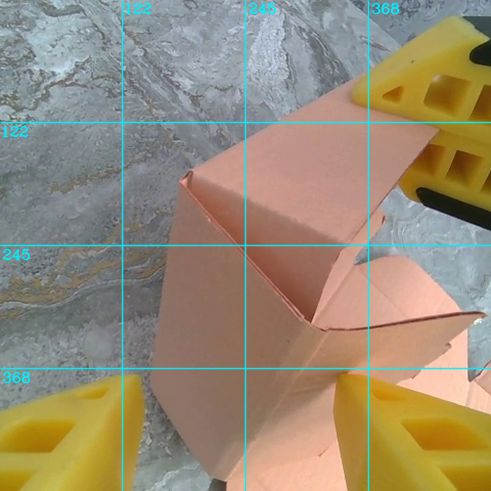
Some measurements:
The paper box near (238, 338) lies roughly 1.5 cm from the fingertips.
